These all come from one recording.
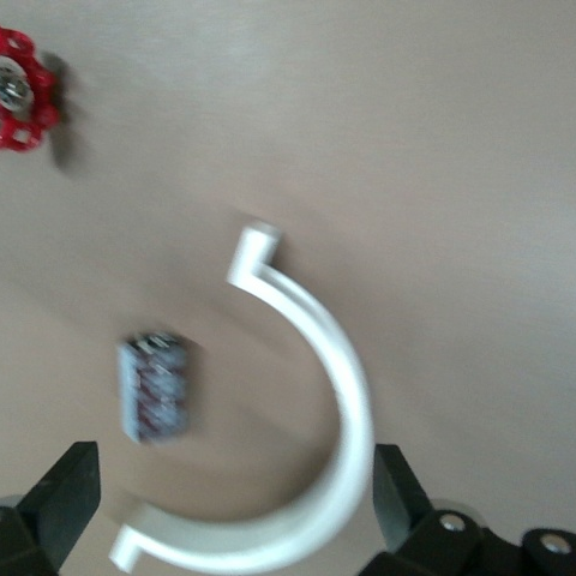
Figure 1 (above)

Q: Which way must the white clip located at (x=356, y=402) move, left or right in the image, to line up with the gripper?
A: Left
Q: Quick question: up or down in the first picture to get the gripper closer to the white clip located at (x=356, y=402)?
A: Up
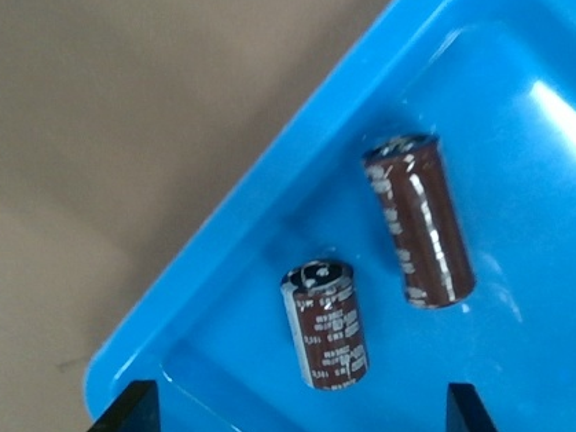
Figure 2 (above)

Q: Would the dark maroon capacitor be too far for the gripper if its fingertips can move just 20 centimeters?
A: No
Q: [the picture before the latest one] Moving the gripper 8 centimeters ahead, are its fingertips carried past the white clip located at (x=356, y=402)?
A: Yes
